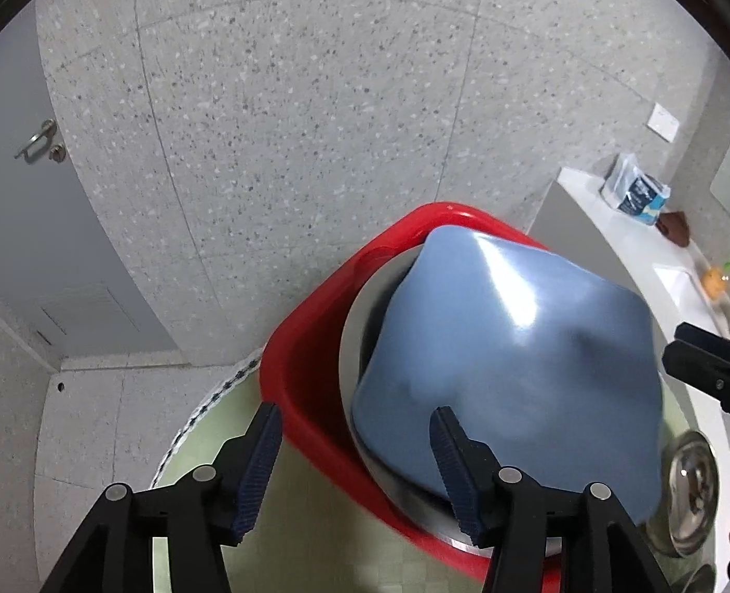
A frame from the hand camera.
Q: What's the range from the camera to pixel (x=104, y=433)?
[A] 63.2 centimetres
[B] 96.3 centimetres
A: [B] 96.3 centimetres
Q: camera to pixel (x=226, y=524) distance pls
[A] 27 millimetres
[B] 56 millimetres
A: [B] 56 millimetres
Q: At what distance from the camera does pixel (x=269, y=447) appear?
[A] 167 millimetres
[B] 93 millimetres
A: [B] 93 millimetres
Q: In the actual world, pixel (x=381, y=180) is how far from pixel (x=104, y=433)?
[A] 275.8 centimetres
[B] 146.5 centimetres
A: [B] 146.5 centimetres
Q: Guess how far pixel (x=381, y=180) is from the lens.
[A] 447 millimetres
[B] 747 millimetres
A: [B] 747 millimetres
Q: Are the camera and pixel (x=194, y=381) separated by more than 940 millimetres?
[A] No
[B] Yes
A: [B] Yes
